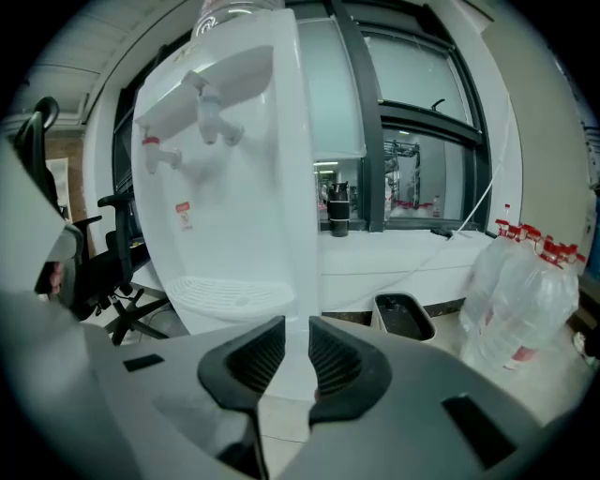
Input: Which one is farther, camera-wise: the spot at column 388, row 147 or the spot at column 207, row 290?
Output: The spot at column 388, row 147, I'd say.
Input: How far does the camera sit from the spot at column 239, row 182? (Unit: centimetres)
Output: It's about 15.1cm away.
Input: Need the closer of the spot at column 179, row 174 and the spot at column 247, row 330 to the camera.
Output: Looks like the spot at column 247, row 330.
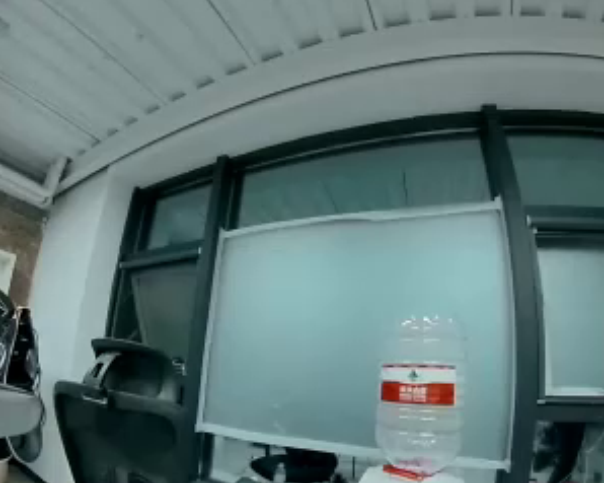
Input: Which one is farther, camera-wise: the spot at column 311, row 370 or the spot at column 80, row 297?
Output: The spot at column 80, row 297, I'd say.
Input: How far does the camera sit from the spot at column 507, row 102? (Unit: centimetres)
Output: It's about 151.7cm away.
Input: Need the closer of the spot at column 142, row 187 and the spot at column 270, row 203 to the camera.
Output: Looks like the spot at column 270, row 203.
